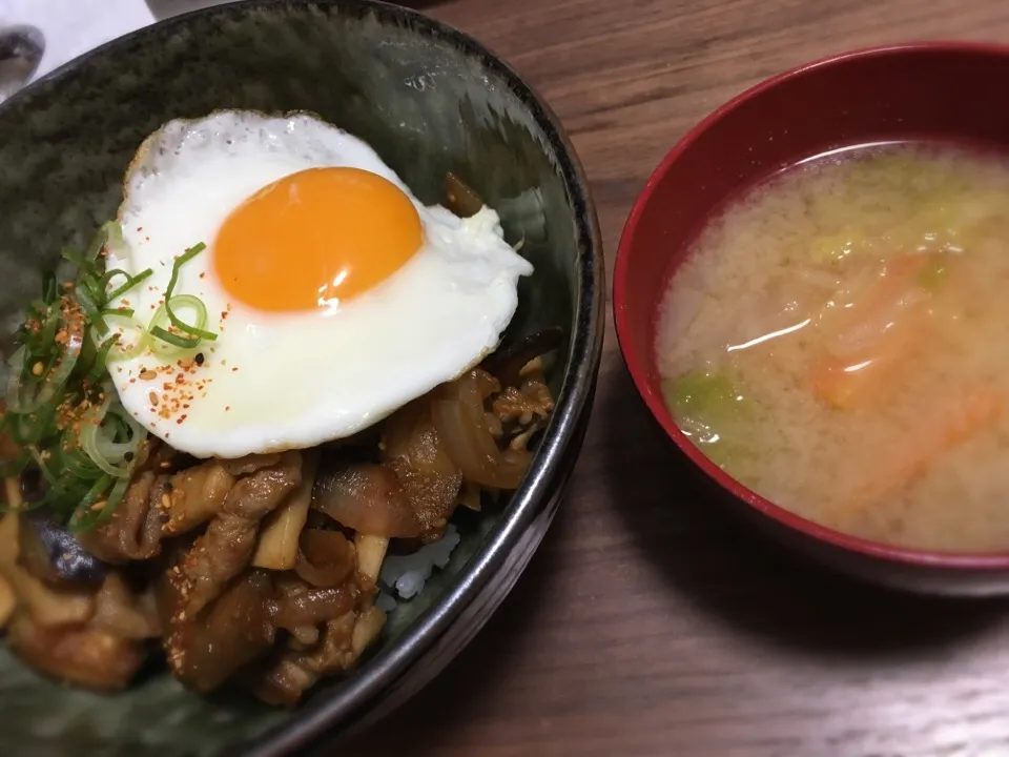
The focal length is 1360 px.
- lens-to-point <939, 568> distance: 10in
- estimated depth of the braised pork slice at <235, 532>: 11in
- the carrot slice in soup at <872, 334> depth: 12in
